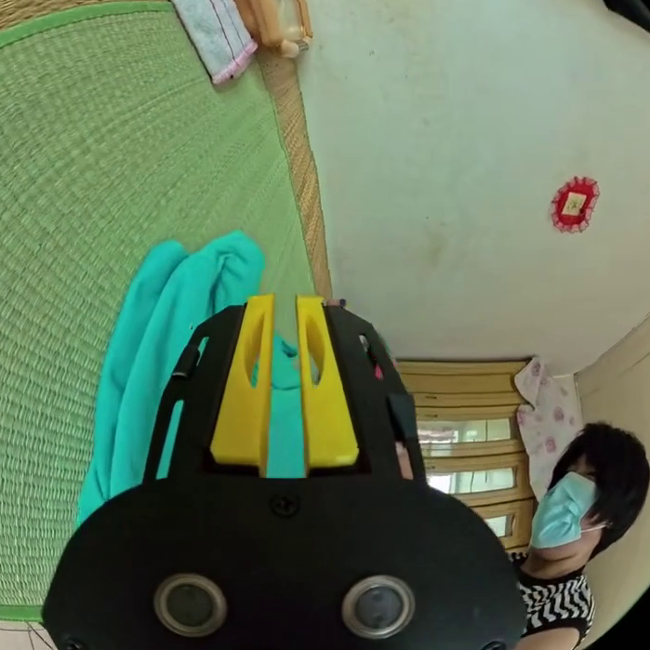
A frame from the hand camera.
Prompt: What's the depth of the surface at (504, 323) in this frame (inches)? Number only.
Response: 79.2

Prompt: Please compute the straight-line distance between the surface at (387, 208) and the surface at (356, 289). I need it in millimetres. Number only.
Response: 710

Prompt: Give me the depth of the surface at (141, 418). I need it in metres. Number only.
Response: 0.192

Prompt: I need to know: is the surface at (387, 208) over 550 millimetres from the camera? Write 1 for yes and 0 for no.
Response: 1

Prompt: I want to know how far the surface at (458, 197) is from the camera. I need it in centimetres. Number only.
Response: 111.6

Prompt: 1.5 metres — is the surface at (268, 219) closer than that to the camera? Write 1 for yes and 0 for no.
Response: 1

